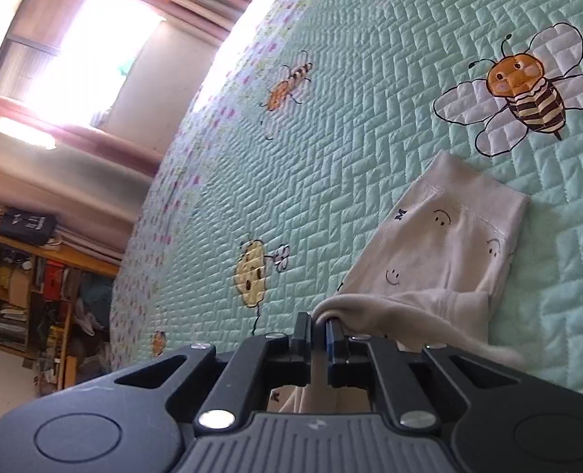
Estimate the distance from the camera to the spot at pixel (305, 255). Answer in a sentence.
The depth at the spot at pixel (305, 255) is 334 mm.

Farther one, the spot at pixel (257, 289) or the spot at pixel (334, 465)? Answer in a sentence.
Of the spot at pixel (257, 289) and the spot at pixel (334, 465), the one sitting further away is the spot at pixel (257, 289).

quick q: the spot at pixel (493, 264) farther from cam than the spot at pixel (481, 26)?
no

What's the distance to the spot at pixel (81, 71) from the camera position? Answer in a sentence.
In this image, the depth of the spot at pixel (81, 71) is roughly 2126 mm.

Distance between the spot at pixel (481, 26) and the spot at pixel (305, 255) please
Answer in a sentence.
The estimated distance from the spot at pixel (305, 255) to the spot at pixel (481, 26) is 277 mm.

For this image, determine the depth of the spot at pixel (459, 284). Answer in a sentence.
The distance from the camera to the spot at pixel (459, 284) is 190 mm.

